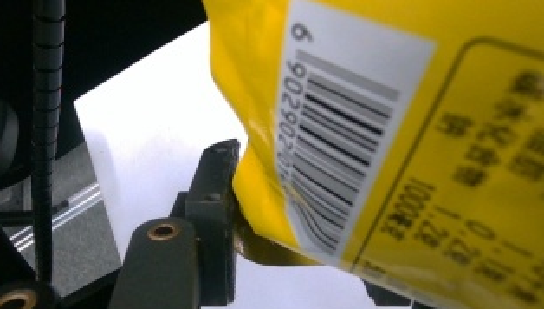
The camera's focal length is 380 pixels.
The spot at pixel column 149, row 167 lies at roughly 0.296 m from the camera.
From where the picture was taken, the spot at pixel column 167, row 125 is about 0.320 m away.
Seen from the camera, of the spot at pixel column 207, row 103 and the spot at pixel column 4, row 207 the further one is the spot at pixel column 4, row 207.
The image puts the spot at pixel column 330, row 285 at a depth of 0.205 m.
The depth at the spot at pixel column 66, row 165 is 1.306 m.
Measured from the camera, the spot at pixel column 290, row 271 is 0.216 m away.
The spot at pixel column 290, row 271 and the spot at pixel column 149, row 167 sit about 0.146 m from each other.
